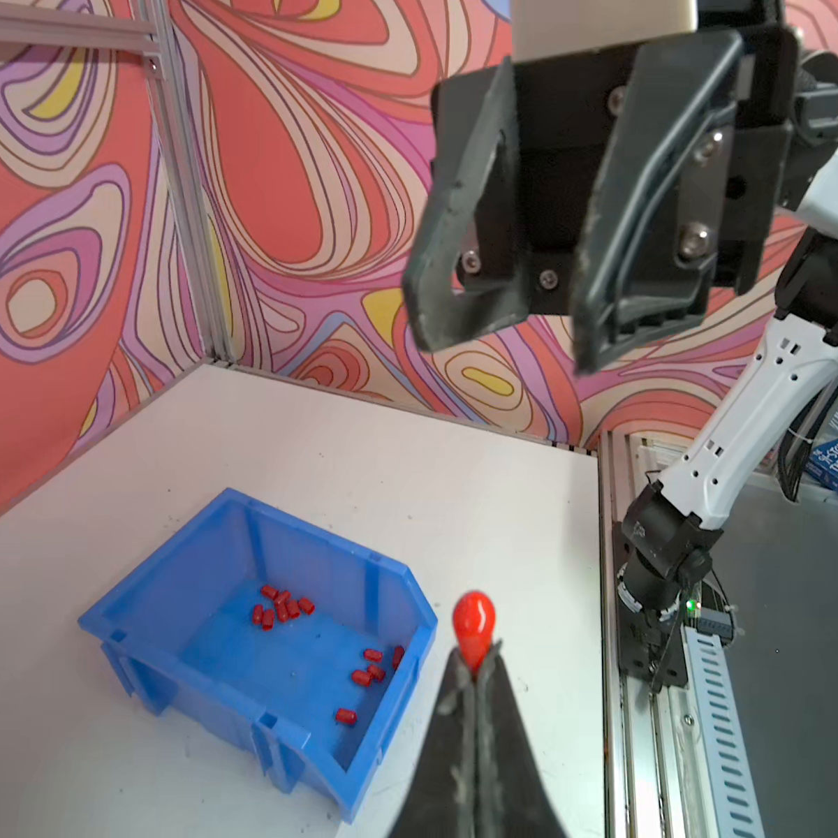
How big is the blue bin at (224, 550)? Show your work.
True size: about 25.2 cm
Opposite edges: (130, 574), (405, 707)
Size in pixels = sqrt((405 - 130)^2 + (707 - 574)^2) = 305 px
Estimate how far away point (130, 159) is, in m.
0.665
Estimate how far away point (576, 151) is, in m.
0.137
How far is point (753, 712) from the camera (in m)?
0.477
